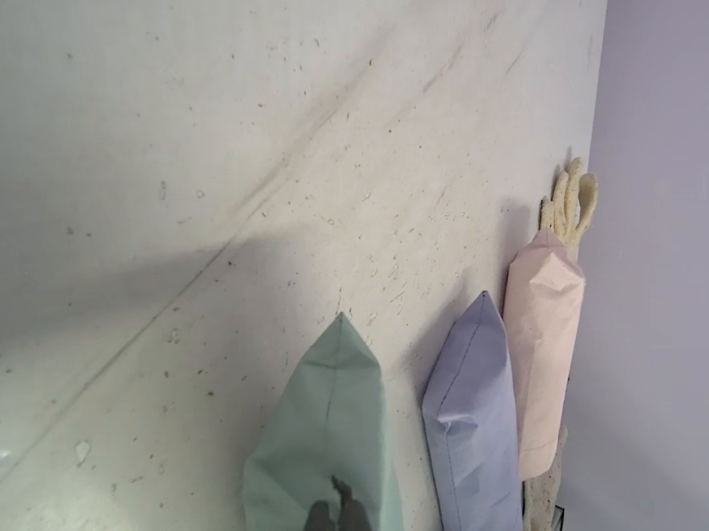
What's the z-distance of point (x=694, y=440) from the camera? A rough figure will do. 550 millimeters.
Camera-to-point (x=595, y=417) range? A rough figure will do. 615 millimeters.
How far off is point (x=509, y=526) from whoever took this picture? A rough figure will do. 287 millimeters.
